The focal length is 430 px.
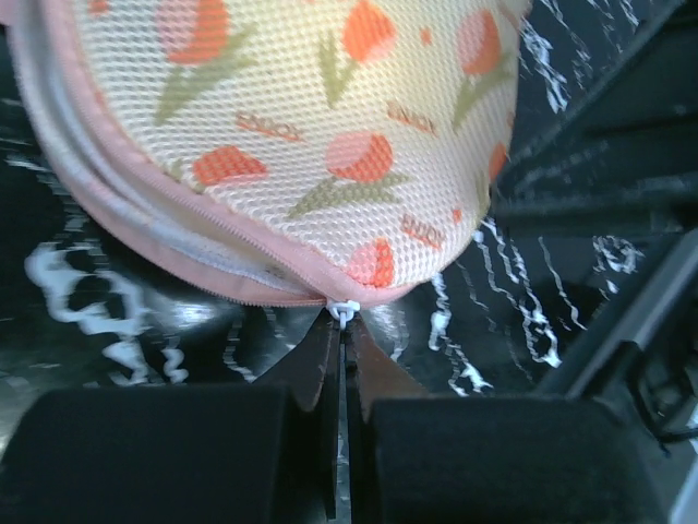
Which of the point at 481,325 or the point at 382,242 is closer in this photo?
the point at 382,242

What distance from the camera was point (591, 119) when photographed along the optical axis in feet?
0.45

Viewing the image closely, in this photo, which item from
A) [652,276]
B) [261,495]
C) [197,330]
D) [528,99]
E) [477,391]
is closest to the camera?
[261,495]

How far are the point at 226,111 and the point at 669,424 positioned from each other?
0.37m

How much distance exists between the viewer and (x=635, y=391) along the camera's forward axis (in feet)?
0.98

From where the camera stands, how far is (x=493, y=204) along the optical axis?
0.492 feet

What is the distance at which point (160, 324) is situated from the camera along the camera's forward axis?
0.530 ft

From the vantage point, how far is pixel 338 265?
12.5 cm

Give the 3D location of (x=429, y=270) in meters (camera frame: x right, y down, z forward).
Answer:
(0.026, 0.001, 0.139)

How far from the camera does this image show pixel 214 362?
17.0cm

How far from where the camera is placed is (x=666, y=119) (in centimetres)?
12.8

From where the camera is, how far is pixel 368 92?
0.14m

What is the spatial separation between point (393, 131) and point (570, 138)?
0.06 meters

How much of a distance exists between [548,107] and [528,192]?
0.601ft

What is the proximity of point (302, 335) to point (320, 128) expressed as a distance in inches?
3.62

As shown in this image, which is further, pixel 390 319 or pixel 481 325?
pixel 481 325

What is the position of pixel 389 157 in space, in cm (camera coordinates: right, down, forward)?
(1.3, -3.7, 14.4)

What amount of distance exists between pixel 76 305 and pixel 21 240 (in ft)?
0.09

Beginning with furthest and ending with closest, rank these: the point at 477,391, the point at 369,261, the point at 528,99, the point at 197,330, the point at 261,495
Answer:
the point at 528,99, the point at 477,391, the point at 197,330, the point at 369,261, the point at 261,495

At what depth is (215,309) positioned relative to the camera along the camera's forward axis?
0.17 m

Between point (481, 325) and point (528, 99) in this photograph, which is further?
point (528, 99)

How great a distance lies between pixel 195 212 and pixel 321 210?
0.04 m

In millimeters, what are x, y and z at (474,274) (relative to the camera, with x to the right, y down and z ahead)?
(71, 5, 242)
